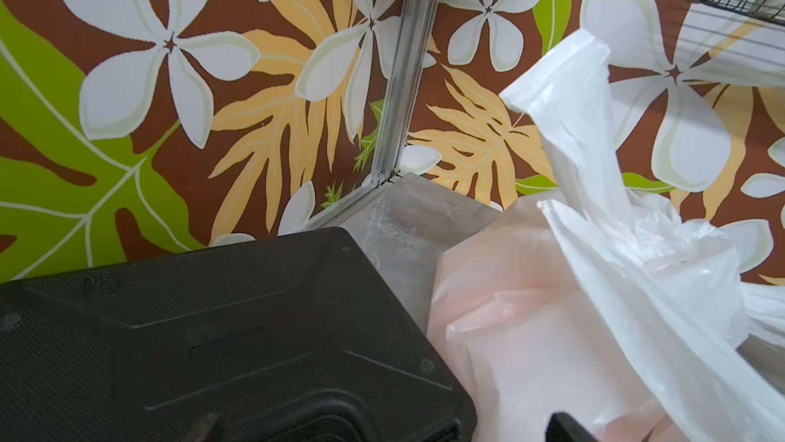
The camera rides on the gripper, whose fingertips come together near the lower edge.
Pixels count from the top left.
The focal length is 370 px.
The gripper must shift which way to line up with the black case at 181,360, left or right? Should be left.
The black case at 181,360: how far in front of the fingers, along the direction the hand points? 3.1 inches ahead.
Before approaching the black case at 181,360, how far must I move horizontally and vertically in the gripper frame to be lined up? The gripper should go 4.2 inches left and 2.1 inches down.
